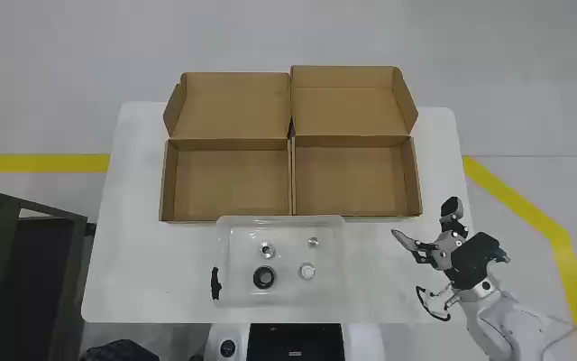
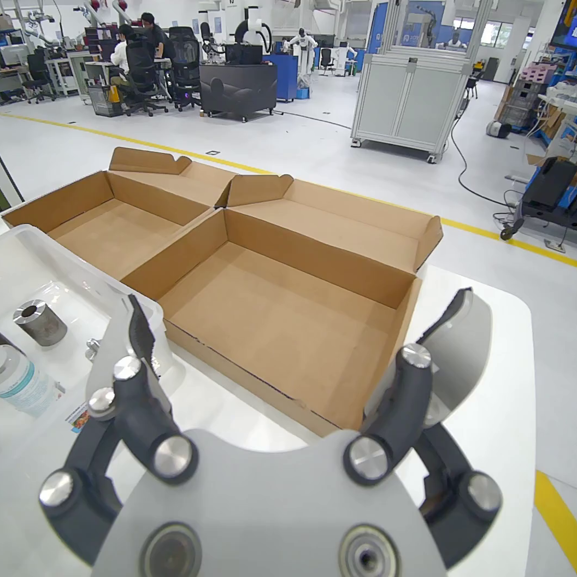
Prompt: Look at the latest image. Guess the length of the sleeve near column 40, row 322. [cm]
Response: 6.3 centimetres

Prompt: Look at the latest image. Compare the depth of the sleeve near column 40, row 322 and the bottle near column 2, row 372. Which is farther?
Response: The sleeve

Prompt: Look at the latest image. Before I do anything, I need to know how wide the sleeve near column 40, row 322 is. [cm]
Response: 3.8 centimetres

